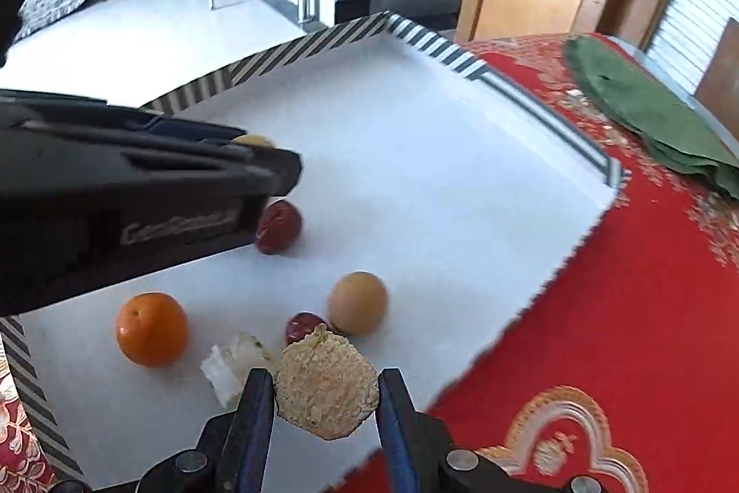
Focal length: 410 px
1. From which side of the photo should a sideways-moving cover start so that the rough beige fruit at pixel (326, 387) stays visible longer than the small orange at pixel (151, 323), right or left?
left
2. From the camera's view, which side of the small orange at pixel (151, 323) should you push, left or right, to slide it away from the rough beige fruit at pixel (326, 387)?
right
